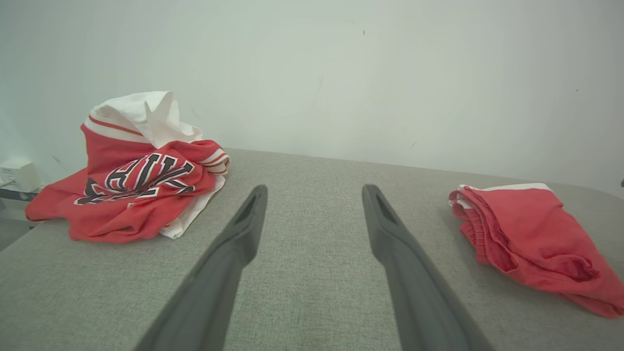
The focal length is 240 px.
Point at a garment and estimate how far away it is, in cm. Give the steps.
Position in the image: (148, 182)
Endpoints: (94, 241), (178, 116)
Span in pixels = sqrt((178 - 94)^2 + (241 - 116)^2) = 151 px
Real span: about 16.4 cm
Distance from the camera = focal length * real span / span in pixels = 240 * 16.4 / 151 = 26.1 cm
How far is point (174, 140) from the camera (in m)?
0.278
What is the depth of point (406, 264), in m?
0.071
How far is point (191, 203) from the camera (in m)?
0.281
